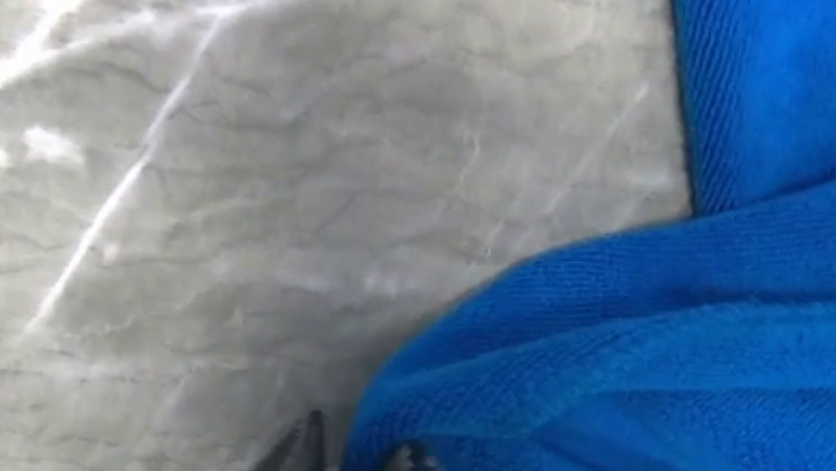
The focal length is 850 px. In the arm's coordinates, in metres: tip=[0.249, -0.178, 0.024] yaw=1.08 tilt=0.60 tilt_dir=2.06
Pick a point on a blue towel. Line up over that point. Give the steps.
Blue towel: at (791, 398)
Where the gripper would land: (354, 440)
Gap right in the image ≈ 0.083 m
Gap up in the image ≈ 0.002 m
Image right, in the arm's axes = (cos(yaw), sin(yaw)) = (cos(1.08), sin(1.08)) = (0.471, 0.882)
Image up, in the arm's axes = (-sin(yaw), cos(yaw)) = (-0.882, 0.471)
Move = gap right · image right + gap up · image up = 0.083 · (0.471, 0.882) + 0.002 · (-0.882, 0.471) = (0.037, 0.074) m
New position = tip + move = (0.249, -0.178) + (0.037, 0.074) = (0.286, -0.104) m
Distance to move = √(0.037² + 0.074²) = 0.083 m
Lined up to begin with (within 0.02 m)? 0.083 ≥ 0.02, so no
